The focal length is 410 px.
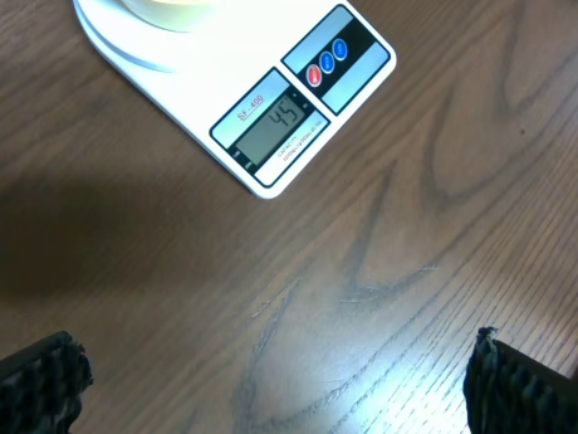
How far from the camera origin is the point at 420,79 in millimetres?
322

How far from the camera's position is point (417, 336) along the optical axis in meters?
0.285

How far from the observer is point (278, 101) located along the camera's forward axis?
0.280m

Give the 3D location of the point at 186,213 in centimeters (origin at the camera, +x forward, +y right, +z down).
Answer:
(27.6, -7.0, -0.3)

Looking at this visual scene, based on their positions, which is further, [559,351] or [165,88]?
[559,351]

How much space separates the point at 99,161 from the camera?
0.899 feet

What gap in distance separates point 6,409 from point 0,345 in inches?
8.62

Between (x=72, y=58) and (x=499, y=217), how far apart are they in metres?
0.333

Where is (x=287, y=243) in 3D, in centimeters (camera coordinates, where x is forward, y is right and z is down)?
(28.3, -0.1, 1.8)

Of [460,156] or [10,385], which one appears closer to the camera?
[10,385]

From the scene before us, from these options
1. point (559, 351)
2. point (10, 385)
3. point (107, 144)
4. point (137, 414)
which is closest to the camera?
point (10, 385)

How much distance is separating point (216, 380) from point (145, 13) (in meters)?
0.232

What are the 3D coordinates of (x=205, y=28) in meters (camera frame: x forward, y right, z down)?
(0.259, -0.053, -0.120)

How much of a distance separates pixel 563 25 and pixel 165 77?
33.6 cm

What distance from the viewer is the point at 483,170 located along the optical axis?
31.6 centimetres

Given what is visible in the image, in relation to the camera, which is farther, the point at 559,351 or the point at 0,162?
the point at 559,351

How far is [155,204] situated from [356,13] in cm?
20.1

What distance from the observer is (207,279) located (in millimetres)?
270

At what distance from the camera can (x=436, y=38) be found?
1.088 ft

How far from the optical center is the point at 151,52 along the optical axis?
0.849ft

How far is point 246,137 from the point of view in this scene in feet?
0.894

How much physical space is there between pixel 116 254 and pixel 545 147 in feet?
1.097

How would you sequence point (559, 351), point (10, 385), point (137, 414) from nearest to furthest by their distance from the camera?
1. point (10, 385)
2. point (137, 414)
3. point (559, 351)
